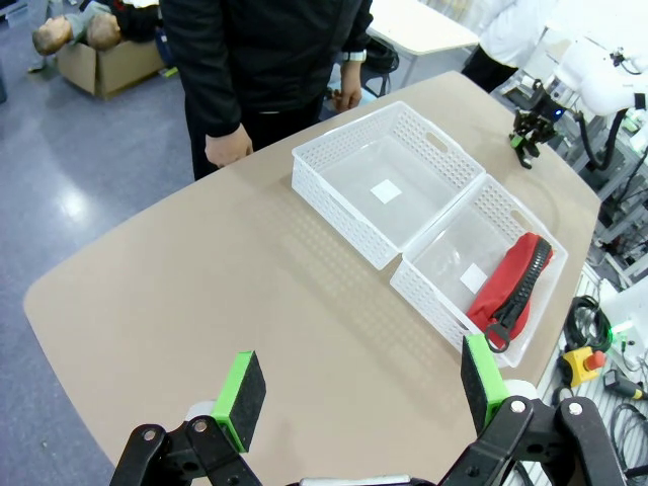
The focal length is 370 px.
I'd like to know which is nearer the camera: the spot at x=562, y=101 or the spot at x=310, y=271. The spot at x=310, y=271, I think.
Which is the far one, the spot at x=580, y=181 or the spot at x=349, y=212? I think the spot at x=580, y=181.
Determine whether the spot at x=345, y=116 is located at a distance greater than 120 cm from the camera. No.
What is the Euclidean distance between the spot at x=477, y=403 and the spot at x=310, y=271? Somewhere around 40.6 cm.
